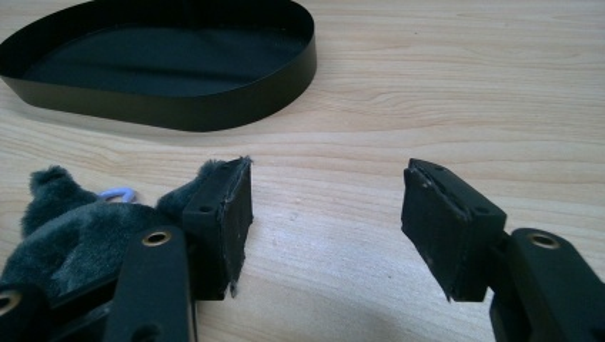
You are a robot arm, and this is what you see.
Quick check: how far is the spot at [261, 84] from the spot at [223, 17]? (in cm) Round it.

16 cm

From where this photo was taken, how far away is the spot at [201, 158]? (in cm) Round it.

20 cm

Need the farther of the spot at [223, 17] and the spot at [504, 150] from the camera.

the spot at [223, 17]

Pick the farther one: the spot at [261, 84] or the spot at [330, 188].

the spot at [261, 84]

